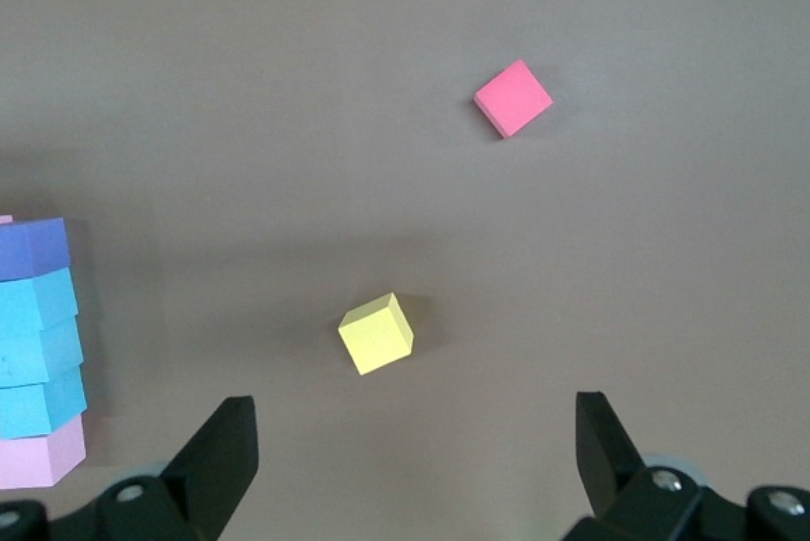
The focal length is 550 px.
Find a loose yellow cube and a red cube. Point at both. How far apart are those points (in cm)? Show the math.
Loose yellow cube: at (375, 335), depth ≈ 59.9 cm
Red cube: at (514, 99), depth ≈ 57.5 cm
Offset in the image plane ≈ 29.6 cm
Depth offset = 59.9 − 57.5 = 2.4 cm
Distance = √(offset in the image plane² + depth offset²) = √(29.6² + 2.4²) = 29.7 cm
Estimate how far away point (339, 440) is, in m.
0.67
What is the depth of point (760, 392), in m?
0.66
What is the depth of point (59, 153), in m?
0.64
